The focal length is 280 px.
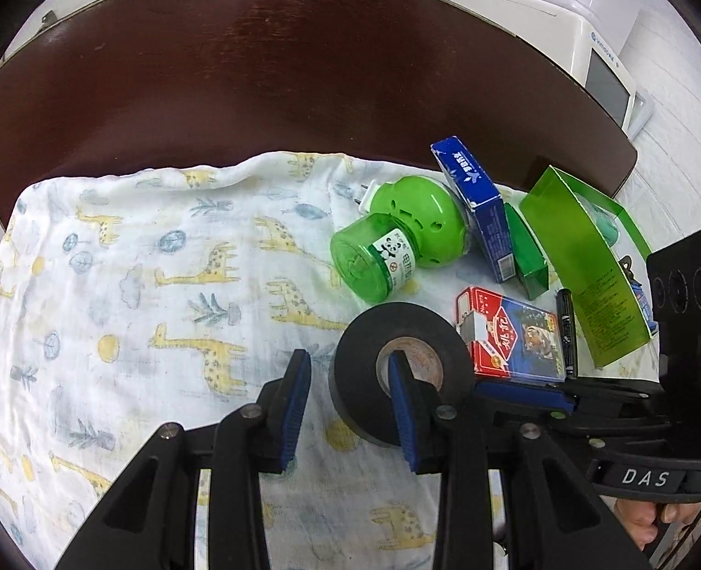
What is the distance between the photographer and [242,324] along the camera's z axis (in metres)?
0.14

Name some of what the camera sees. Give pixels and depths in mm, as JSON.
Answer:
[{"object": "black tape roll", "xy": [361, 370], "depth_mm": 123}, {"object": "green plug-in bottle", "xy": [399, 243], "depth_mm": 136}, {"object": "giraffe cloth", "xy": [145, 285], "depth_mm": 136}, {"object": "green bin", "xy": [578, 262], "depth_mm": 205}]

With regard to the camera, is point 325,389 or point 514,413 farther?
point 325,389

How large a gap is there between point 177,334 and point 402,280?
4.84 inches

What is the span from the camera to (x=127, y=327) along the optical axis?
120 millimetres

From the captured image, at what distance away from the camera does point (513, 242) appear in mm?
171

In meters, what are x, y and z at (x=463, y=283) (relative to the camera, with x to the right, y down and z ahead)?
(0.081, -0.001, 0.191)

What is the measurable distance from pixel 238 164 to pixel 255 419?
165 mm

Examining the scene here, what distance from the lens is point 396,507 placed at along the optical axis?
103 mm

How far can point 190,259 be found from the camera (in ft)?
0.50

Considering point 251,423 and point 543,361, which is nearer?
point 251,423

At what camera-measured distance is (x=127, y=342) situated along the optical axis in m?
0.12

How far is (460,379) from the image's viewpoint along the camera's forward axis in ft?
0.43

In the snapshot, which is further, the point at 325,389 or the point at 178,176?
the point at 178,176

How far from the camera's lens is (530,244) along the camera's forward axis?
0.16 m

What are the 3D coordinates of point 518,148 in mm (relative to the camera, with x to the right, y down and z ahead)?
(163, -133, 215)

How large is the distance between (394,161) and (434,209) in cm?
9.2

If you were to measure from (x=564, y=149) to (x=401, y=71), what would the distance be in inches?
8.44
